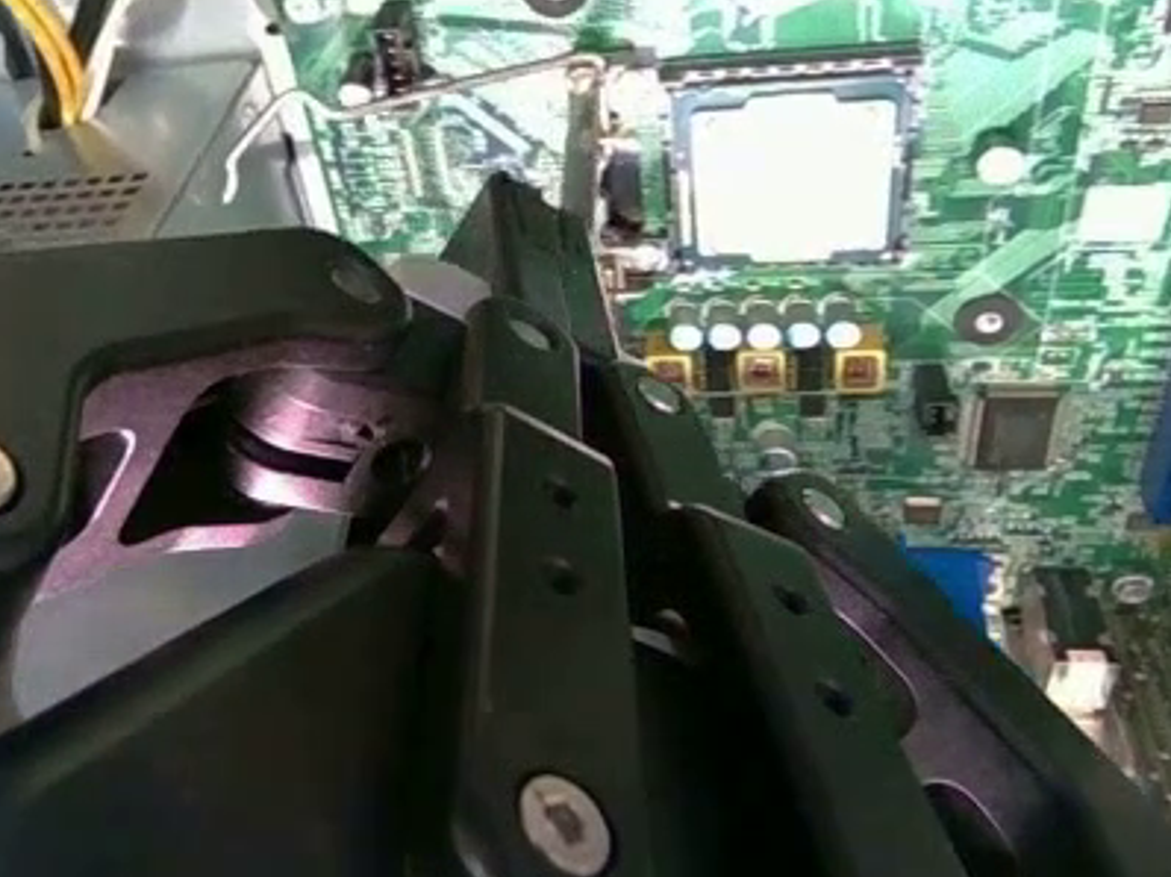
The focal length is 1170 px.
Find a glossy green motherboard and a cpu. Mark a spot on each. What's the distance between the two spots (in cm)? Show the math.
Glossy green motherboard: pixel (1081, 72), depth ≈ 18.8 cm
Cpu: pixel (789, 169), depth ≈ 20.2 cm
Offset across the image ≈ 4.5 cm
Depth offset = 20.2 - 18.8 = 1.4 cm
Straight-line distance = √(offset across the image² + depth offset²) = √(4.5² + 1.4²) = 4.7 cm
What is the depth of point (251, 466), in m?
0.112
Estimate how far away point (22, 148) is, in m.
0.211
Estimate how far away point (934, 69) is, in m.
0.192
